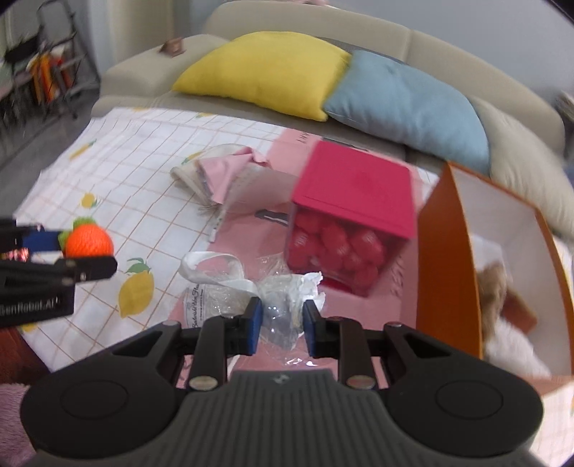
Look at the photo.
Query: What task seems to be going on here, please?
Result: Picking up crumpled wrapping from a table
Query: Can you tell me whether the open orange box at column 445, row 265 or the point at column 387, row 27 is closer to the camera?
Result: The open orange box at column 445, row 265
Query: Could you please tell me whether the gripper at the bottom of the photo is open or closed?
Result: The gripper is partly open, with a gap between its two black fingers.
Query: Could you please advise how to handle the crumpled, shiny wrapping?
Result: Pinch it gently to avoid tearing it
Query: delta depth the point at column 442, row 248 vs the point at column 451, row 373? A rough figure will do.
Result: 24 cm
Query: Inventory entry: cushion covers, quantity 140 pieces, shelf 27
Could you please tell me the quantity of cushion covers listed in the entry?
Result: 140 pieces
